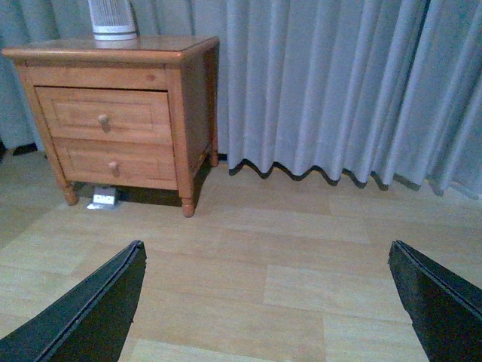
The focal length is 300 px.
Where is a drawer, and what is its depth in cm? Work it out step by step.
Position in the image: (106, 115)
Opposite edges: (102, 140), (105, 90)
Span in pixels = sqrt((105 - 102)^2 + (140 - 90)^2) = 50 px
Actual span ≈ 13.8 cm
Distance = focal length * actual span / span in pixels = 300 * 13.8 / 50 = 82.8 cm
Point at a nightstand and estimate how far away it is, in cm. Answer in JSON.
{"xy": [124, 109], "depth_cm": 78.9}
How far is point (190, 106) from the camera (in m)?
0.816
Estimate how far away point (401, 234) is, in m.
0.926
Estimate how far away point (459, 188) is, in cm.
108.5
